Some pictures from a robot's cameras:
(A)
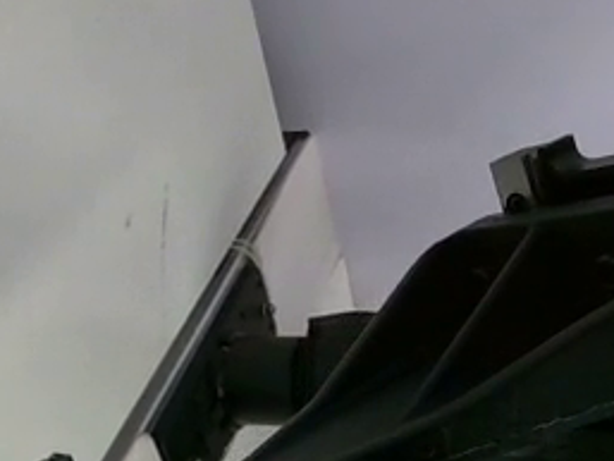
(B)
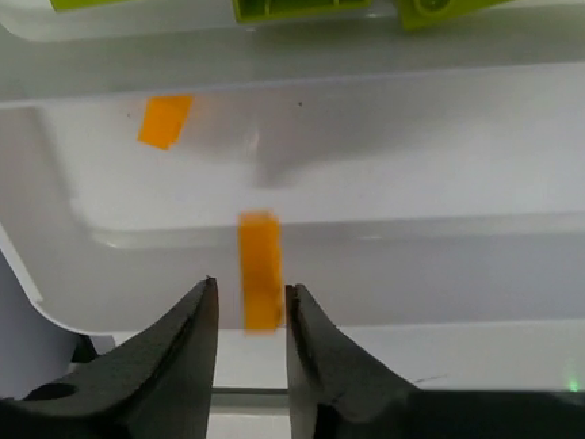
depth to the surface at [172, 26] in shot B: 14.7 cm.
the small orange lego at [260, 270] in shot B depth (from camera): 15.6 cm.
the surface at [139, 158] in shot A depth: 57.3 cm.
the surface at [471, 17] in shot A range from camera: 75.9 cm.
